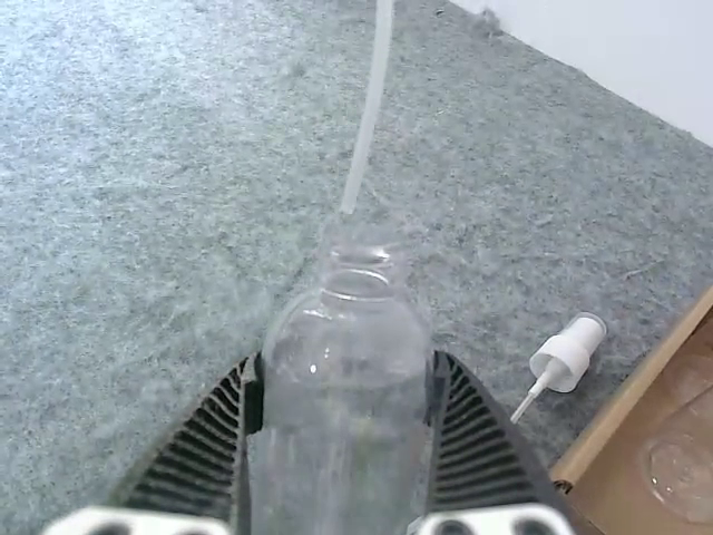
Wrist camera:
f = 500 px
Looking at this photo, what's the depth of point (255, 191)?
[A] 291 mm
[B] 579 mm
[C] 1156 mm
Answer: [A] 291 mm
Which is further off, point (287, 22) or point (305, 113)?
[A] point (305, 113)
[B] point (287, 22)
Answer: [B] point (287, 22)
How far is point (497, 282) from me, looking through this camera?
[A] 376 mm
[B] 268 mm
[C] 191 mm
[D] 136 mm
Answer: [B] 268 mm
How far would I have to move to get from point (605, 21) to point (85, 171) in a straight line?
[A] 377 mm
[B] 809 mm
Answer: [A] 377 mm
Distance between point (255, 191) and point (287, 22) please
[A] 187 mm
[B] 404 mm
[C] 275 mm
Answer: [A] 187 mm
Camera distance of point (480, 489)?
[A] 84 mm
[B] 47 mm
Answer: [A] 84 mm
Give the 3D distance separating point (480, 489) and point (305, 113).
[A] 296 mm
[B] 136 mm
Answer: [A] 296 mm
